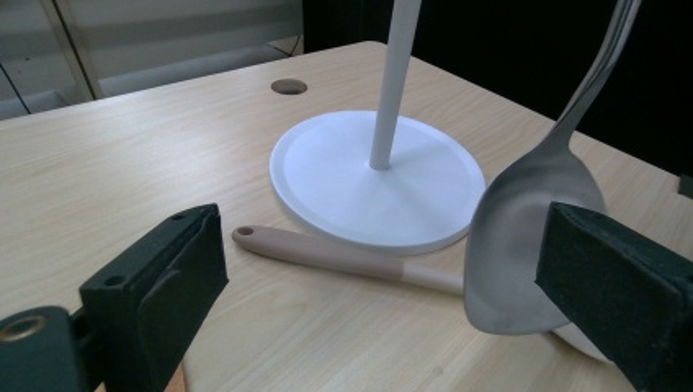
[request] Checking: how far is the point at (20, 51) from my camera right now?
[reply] The camera is 1.086 m from the point at (20, 51).
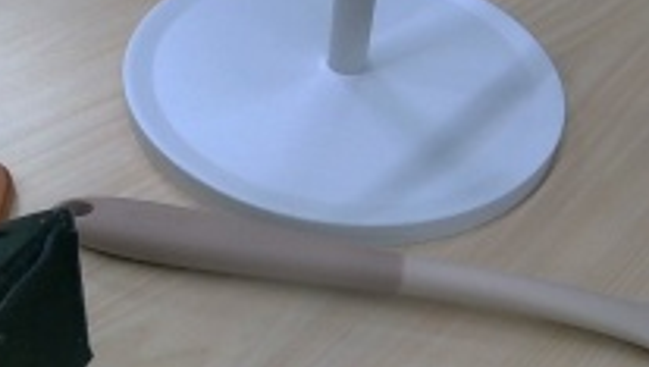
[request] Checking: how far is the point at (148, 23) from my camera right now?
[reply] The camera is 0.339 m from the point at (148, 23).
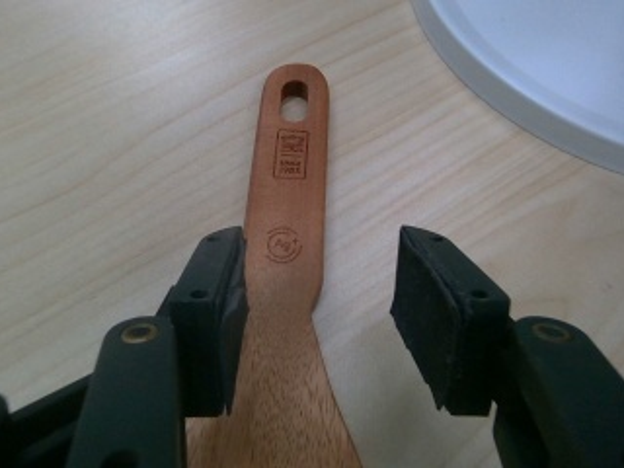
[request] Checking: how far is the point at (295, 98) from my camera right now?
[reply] The camera is 0.160 m from the point at (295, 98).
